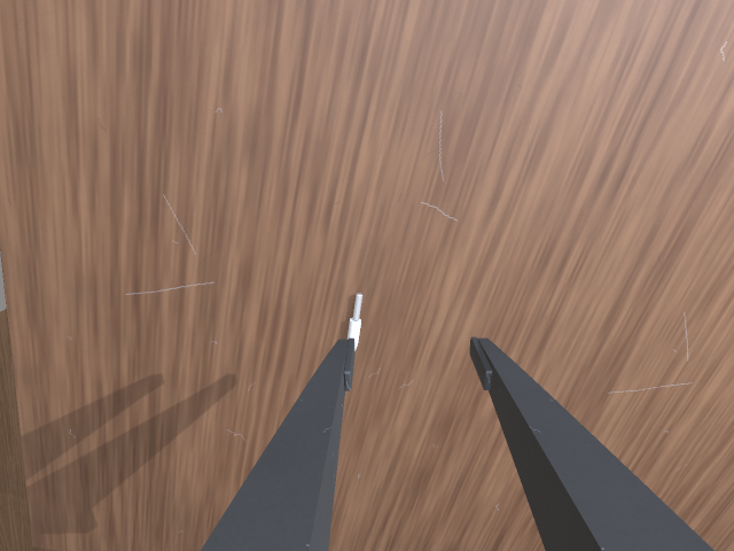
**Question:** i need the depth for the spot at pixel (x=119, y=64)
A rough figure will do. Use a full sentence.
**Answer:** Along the camera's viewing axis, the spot at pixel (x=119, y=64) is 193 mm out.

**Question:** Guess how far the plug near (x=356, y=320) is from the lens. A rough figure will do. Use a full sentence.
**Answer:** The plug near (x=356, y=320) appears at a camera distance of 238 mm.

**Question:** How much further from the lens than the spot at pixel (x=574, y=489) is the spot at pixel (x=322, y=248)? A rough figure will do. Use a full sentence.
**Answer:** Relative to the spot at pixel (x=574, y=489), the spot at pixel (x=322, y=248) is further back by 162 mm.

**Question:** between the spot at pixel (x=301, y=347) and the spot at pixel (x=423, y=198) which is further from camera
Use a full sentence.
**Answer:** Between the spot at pixel (x=301, y=347) and the spot at pixel (x=423, y=198), the object deeper in the scene is the spot at pixel (x=301, y=347).

**Question:** does the spot at pixel (x=184, y=79) exceed 500 mm in distance from the camera
**Answer:** No

**Question:** How far back from the lens is the spot at pixel (x=524, y=268)? A rough figure will do. Use a full sentence.
**Answer:** The range from the camera to the spot at pixel (x=524, y=268) is 232 mm.

